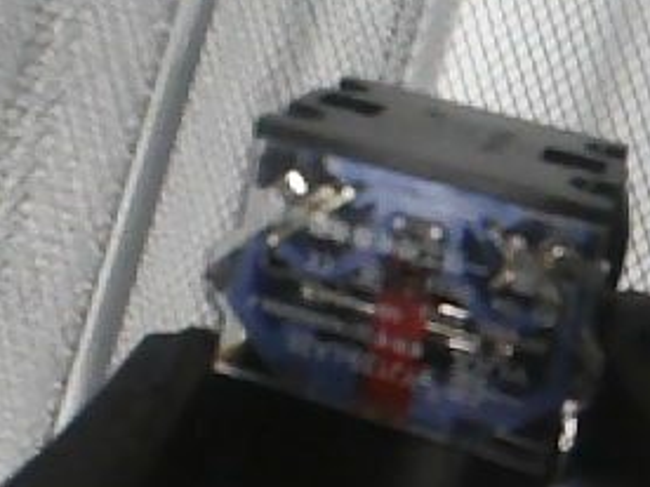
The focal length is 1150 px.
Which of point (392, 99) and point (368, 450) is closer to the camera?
point (368, 450)

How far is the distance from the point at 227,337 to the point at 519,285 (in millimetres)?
30

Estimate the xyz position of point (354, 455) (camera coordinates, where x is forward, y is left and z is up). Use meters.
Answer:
(0.108, -0.003, -0.019)

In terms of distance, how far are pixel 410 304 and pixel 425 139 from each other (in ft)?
0.058

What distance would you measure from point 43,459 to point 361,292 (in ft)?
0.103

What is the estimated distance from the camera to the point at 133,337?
0.363 m

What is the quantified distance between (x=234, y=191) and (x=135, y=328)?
52 mm

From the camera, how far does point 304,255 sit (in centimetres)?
10.9

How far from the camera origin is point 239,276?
0.112m

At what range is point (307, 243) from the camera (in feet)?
0.358

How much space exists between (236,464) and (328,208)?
0.086 feet

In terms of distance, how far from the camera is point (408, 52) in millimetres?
351

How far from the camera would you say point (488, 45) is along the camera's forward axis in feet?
1.137

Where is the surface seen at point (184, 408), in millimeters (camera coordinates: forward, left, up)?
(105, 12, -14)

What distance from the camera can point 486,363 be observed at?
10.5 centimetres

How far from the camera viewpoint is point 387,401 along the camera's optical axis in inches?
4.22

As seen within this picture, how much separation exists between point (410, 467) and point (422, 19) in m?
0.261

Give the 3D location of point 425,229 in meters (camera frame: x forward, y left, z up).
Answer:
(0.106, -0.009, 0.001)

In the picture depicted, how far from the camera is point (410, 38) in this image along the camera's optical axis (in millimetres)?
351
